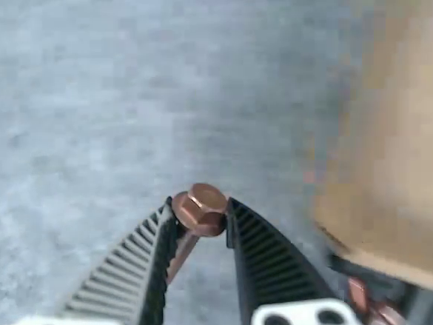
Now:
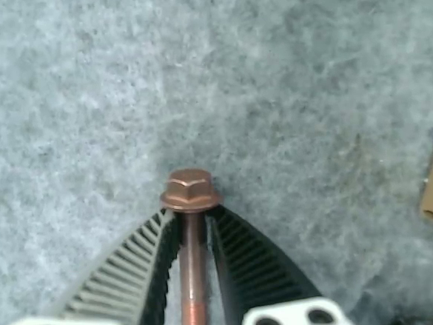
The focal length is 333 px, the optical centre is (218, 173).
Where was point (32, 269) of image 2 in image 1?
out of view
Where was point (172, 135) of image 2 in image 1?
[127, 140]
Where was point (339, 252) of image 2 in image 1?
hidden
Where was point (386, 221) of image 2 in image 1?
[285, 226]
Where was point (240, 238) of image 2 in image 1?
on the gripper
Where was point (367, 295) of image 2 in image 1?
hidden
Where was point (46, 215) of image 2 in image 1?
[15, 192]
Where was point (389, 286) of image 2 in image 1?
hidden
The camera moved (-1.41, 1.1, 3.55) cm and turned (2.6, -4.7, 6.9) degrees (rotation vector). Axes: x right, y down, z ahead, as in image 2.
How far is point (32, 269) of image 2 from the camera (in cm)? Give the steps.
Same point in image 1: out of view, so can't triangulate
Depth ≈ 13.1 cm
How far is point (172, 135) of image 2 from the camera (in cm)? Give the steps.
Same point in image 1: (127, 140)
Lens distortion: small
Without the rotation = (127, 140) rotated by (-2.6, 4.7, -6.9) degrees = (154, 165)
Shift in y = 165 - 135 = 30 px
Pixels from centre = 165 - 173 = -8 px
Depth = (focal length × move down - pixels from centre × move ahead) / shift = (333 × 1.1 - (-8) × 3.55) / 30 = (366.3 - (-28.4)) / 30 = 394.7 / 30 = 13.2 cm
